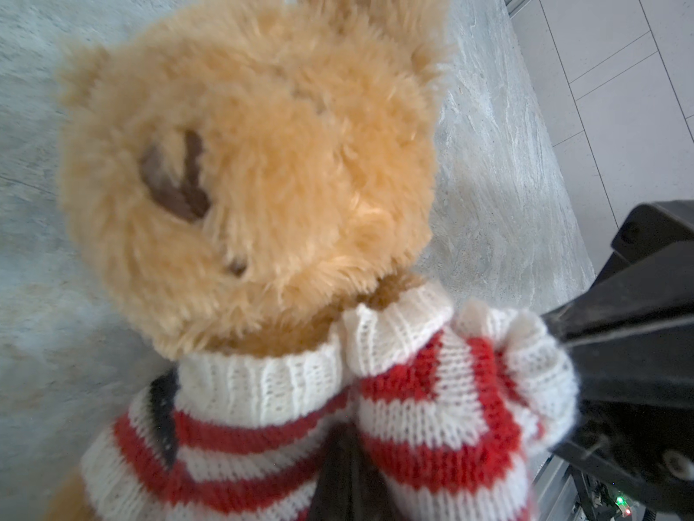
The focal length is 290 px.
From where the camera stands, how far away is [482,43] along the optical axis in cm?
48.4

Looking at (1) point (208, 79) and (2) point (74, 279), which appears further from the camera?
(2) point (74, 279)

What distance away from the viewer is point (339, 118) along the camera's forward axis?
0.08 metres

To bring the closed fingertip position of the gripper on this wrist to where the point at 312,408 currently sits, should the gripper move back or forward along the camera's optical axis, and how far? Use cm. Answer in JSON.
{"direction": "back", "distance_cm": 2.1}

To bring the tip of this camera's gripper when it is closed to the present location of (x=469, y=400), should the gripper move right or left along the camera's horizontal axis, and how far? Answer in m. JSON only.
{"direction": "right", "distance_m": 0.028}

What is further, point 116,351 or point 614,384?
point 116,351

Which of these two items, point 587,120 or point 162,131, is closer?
point 162,131

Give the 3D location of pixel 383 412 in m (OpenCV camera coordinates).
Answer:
(0.009, 0.035, 0.068)

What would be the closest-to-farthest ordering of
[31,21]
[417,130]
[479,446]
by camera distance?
[479,446] → [417,130] → [31,21]

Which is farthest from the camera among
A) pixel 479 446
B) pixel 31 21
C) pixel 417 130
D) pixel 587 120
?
pixel 587 120

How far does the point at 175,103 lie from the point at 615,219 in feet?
2.53

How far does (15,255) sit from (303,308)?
11.0 cm

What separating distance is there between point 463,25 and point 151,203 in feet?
1.78

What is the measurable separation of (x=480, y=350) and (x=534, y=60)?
2.707 ft

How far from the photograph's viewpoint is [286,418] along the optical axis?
0.224 feet

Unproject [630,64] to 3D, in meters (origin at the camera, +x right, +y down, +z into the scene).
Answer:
(0.521, -0.335, 0.552)

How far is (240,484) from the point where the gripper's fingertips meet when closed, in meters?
0.03

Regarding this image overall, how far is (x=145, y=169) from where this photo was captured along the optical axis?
65 mm

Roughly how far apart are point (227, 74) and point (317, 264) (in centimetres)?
4.8

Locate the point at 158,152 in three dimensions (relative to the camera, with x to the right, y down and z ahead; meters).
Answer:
(-0.041, -0.022, 0.065)

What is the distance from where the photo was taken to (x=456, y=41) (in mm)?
414

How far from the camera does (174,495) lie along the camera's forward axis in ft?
0.24

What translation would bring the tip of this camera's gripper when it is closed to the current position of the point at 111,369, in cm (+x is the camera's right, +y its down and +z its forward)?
(-9.0, -1.7, 1.9)

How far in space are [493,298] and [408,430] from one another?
0.27 metres

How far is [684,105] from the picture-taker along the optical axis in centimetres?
50.6

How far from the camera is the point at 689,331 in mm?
66

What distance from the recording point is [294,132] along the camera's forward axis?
71 millimetres
